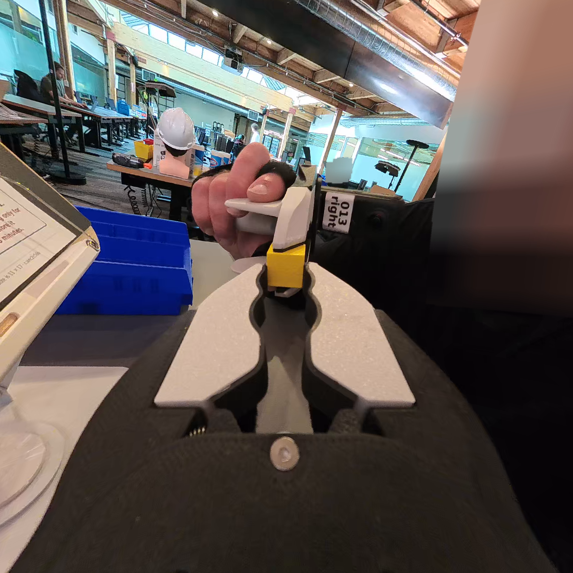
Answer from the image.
Check the photo: how much farther is point (10, 20) than point (436, 336) (cm)? No need to be exact. Tell me briefly.
The range offset of point (10, 20) beyond point (436, 336) is 402 centimeters.
Tell me the distance between the camera and point (212, 212). Report lengths in cm. No need to be exact. Tell me briefly.
The range from the camera to point (212, 212) is 20 centimeters.
Give an estimate of the distance between point (320, 470) and point (436, 336). Report lengths in cm. No need to be exact. Tell me briefly.
Point (320, 470) and point (436, 336) are 38 centimeters apart.
What depth does the camera see point (390, 332) at (cm)? No need to be exact. Tell me briefly.
The camera sees point (390, 332) at a depth of 8 centimeters.
